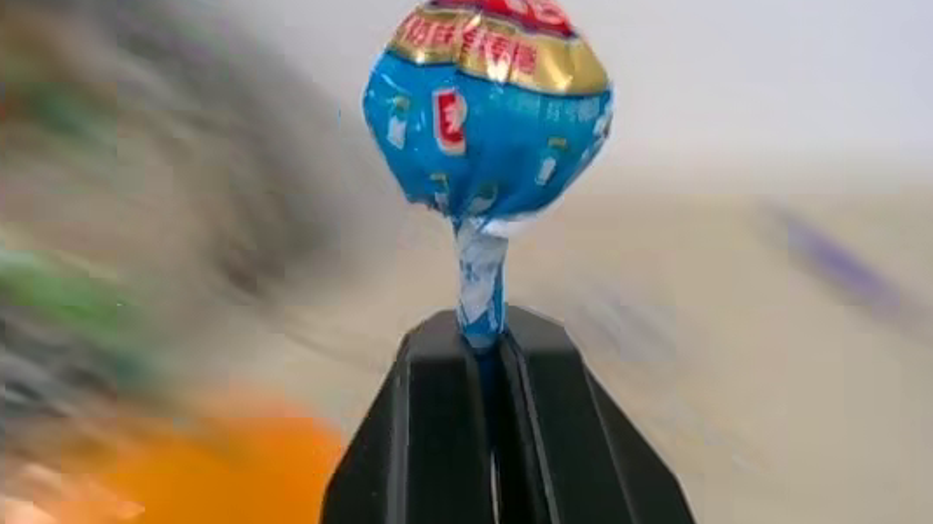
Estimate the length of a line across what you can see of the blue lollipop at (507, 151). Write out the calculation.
Actual size ≈ 2.8 cm
Edges: (407, 198), (612, 103)
Size in the image = sqrt((612 - 407)^2 + (198 - 103)^2) = 226 px
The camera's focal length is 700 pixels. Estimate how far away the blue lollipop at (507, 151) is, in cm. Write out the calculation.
Depth = focal length * actual size / size in the image = 700 * 2.8 / 226 = 8.7 cm
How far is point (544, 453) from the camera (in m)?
0.07
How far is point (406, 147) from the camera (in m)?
0.09
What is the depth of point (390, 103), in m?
0.09
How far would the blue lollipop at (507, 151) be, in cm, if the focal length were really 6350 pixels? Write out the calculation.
Depth = focal length * actual size / size in the image = 6350 * 2.8 / 226 = 78.7 cm
